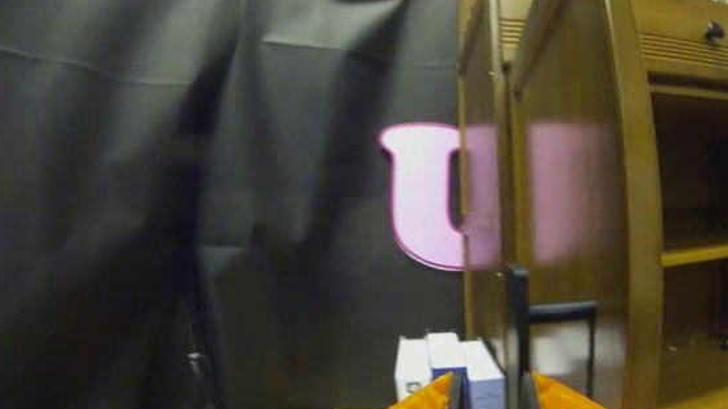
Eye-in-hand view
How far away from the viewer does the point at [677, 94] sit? About 35.2 cm from the camera.
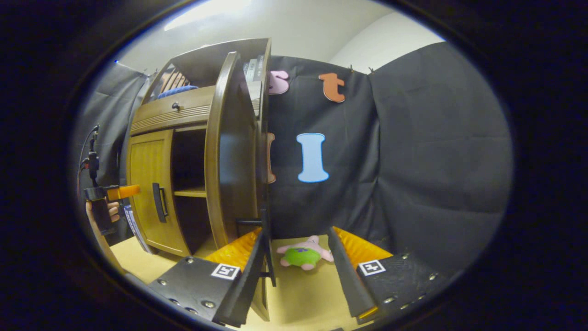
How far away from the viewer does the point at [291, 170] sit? About 79.1 cm from the camera.
